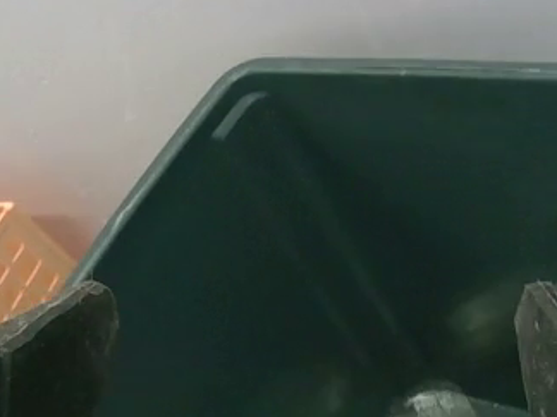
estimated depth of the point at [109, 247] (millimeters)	373
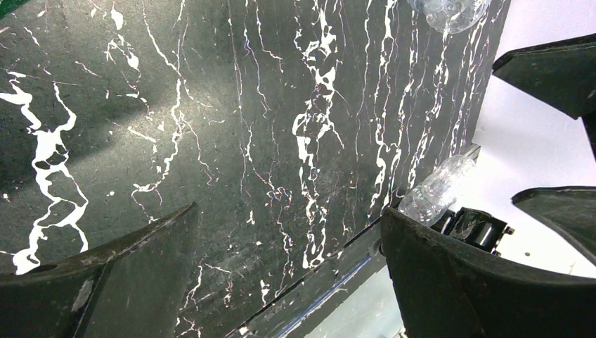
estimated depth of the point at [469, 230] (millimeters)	514
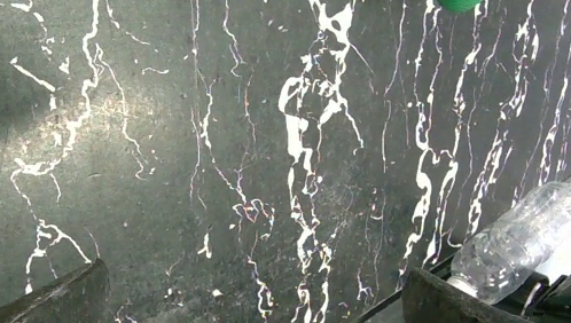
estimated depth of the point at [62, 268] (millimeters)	216
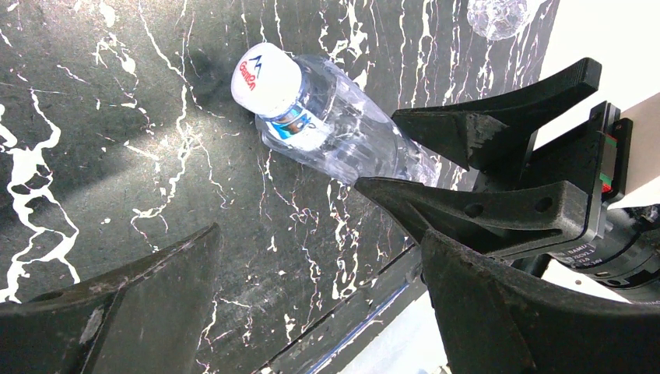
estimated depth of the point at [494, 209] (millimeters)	151
